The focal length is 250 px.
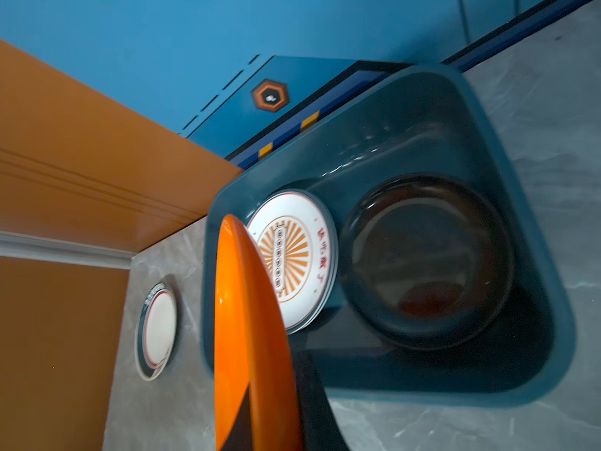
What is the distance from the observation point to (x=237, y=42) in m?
0.235

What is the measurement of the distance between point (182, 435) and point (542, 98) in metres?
0.625

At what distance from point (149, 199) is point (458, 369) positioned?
0.533 metres

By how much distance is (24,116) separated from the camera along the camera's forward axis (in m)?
0.285

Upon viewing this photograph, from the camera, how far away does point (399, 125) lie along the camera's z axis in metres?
0.276

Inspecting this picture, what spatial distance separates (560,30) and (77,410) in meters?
1.051

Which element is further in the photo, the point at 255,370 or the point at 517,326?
the point at 517,326

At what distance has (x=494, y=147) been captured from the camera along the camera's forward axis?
17.9 centimetres

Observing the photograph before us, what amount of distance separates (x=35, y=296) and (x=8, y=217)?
21.3 centimetres

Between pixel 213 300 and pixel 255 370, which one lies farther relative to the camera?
pixel 213 300

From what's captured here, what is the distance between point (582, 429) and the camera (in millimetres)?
182

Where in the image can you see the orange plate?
(240, 332)

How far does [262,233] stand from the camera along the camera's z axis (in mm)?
385

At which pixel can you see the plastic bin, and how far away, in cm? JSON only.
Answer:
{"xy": [440, 396], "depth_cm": 16.8}

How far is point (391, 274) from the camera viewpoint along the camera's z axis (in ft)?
0.851

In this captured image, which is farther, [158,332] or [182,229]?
[182,229]

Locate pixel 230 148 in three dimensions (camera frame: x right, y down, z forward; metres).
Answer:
(-0.107, -0.109, 0.370)

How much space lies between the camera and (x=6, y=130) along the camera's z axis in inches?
11.84

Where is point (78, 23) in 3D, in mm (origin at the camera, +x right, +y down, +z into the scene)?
(-196, -166, 205)
